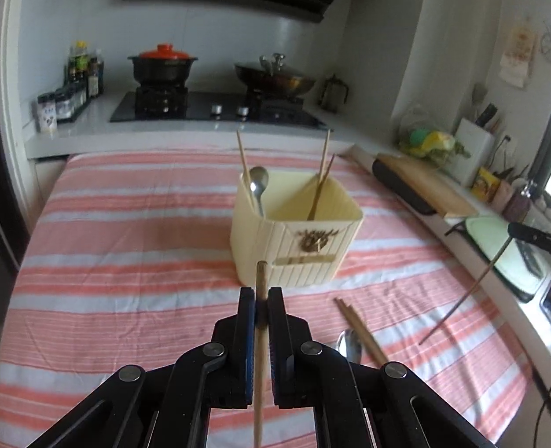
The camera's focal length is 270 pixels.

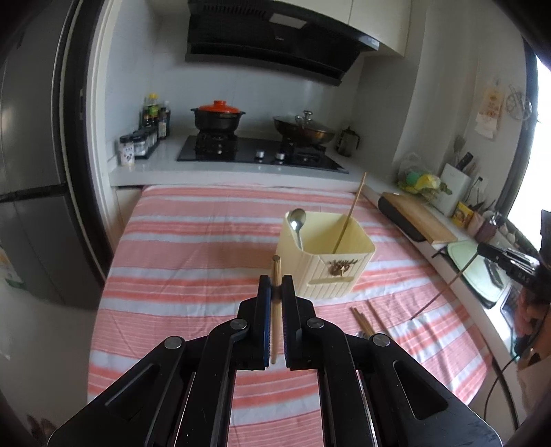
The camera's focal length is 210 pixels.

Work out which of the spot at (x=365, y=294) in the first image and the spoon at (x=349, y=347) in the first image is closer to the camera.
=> the spoon at (x=349, y=347) in the first image
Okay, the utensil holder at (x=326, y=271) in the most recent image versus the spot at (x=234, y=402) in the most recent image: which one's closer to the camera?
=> the spot at (x=234, y=402) in the most recent image
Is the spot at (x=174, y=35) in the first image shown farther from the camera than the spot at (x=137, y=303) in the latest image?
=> yes
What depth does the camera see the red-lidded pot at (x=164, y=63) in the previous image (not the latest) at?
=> 0.687 m
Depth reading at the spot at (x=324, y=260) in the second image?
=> 0.324 m
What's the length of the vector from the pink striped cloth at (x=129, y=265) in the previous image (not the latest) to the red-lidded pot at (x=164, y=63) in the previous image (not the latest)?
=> 0.672 m
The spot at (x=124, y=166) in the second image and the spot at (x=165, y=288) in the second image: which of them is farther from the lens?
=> the spot at (x=124, y=166) in the second image
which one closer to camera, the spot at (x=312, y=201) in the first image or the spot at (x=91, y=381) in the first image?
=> the spot at (x=91, y=381) in the first image
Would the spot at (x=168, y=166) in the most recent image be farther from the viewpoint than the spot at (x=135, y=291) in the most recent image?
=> yes
